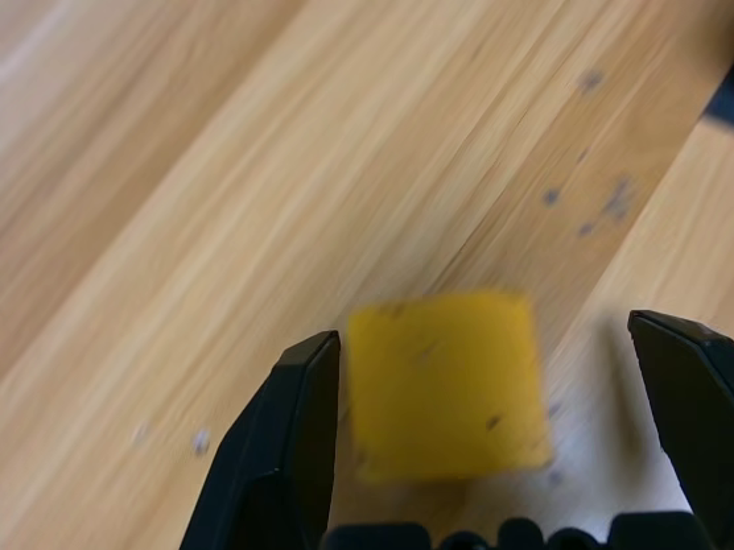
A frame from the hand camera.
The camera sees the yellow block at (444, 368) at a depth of 0.138 m.
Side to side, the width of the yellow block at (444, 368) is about 0.050 m.
